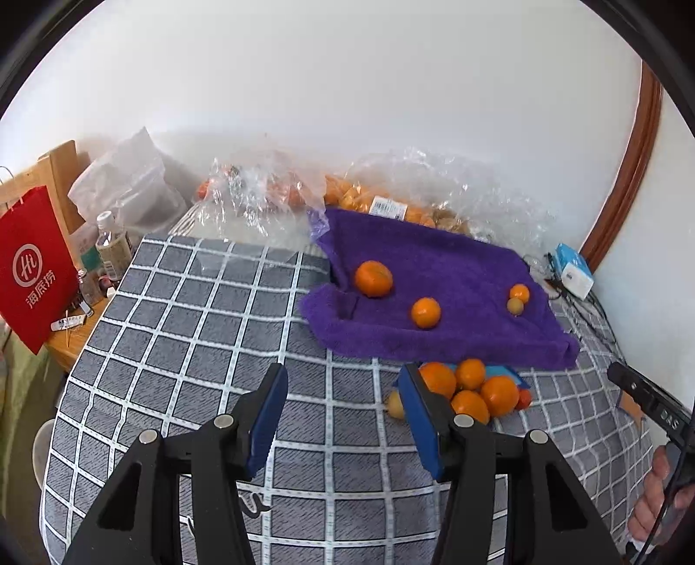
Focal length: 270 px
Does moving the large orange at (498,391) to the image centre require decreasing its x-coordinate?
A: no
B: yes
B
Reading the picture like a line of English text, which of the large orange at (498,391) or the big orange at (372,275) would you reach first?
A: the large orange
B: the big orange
B
